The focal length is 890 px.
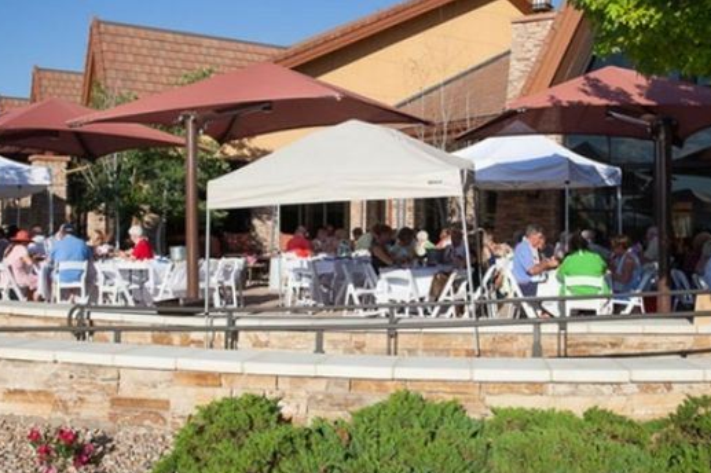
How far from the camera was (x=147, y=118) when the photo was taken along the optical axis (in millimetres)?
9549

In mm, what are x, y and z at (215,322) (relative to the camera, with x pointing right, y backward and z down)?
(-1386, -8904, 846)

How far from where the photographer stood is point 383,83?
72.9 ft

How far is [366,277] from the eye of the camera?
36.4ft

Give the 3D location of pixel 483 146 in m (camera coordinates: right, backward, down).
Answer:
(1.94, -13.41, -1.37)

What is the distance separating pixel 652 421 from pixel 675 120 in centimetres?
435

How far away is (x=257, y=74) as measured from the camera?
995 centimetres

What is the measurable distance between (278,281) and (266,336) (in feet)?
16.3

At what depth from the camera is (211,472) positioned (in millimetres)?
5186

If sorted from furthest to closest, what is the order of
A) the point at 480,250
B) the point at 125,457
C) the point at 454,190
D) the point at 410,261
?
the point at 480,250, the point at 410,261, the point at 454,190, the point at 125,457

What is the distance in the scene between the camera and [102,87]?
71.2 ft

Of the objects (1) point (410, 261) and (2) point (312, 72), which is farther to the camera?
(2) point (312, 72)

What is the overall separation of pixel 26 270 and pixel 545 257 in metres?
6.99

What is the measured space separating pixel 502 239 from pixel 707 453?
11.7 m

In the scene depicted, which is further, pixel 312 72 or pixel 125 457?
pixel 312 72

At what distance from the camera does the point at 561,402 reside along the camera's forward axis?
19.3ft

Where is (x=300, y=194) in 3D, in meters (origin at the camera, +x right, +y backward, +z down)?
(-0.53, -8.60, -0.41)

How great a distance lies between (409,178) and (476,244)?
6176 millimetres

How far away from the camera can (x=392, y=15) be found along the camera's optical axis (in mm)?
21938

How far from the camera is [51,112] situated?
38.3 feet

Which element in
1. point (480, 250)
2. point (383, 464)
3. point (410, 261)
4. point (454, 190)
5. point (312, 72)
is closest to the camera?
point (383, 464)

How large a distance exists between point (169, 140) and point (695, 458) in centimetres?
966

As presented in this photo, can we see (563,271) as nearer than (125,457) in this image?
No
